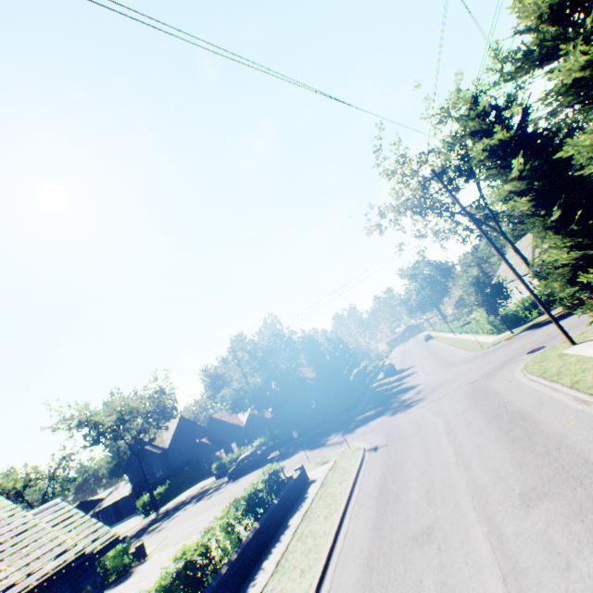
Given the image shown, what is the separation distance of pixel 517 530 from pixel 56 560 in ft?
39.9

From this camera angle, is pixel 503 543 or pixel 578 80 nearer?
pixel 503 543

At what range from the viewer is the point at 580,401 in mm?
9453

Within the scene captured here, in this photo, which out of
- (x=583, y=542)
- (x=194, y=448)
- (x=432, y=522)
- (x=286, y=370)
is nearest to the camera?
(x=583, y=542)

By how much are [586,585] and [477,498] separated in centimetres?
329

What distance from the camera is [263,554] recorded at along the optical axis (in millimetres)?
10805

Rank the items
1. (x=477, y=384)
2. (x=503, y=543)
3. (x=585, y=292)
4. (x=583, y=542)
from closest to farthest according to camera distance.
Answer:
(x=583, y=542) → (x=503, y=543) → (x=585, y=292) → (x=477, y=384)

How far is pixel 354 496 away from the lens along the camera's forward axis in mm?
11688

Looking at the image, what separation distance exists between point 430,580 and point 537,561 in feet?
6.73

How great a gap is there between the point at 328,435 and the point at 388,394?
7.79 m

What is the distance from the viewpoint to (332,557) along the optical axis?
28.3ft

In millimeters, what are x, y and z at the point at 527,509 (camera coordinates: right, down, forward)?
(5022, 4620, 6441)

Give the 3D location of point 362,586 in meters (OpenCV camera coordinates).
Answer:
(1.54, 6.73, 6.89)

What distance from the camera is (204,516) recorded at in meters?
21.7

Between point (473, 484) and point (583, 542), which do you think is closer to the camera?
point (583, 542)

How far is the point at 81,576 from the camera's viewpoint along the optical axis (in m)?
9.31

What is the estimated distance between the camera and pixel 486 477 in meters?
8.26

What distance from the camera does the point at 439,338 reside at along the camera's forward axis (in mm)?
58062

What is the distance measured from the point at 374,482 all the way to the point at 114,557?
1933 centimetres

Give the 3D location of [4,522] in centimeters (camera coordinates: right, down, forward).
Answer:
(-956, 738, 970)

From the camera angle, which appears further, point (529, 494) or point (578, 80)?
point (578, 80)

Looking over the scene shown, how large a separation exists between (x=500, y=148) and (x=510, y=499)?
13834 mm

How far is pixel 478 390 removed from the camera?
15750mm
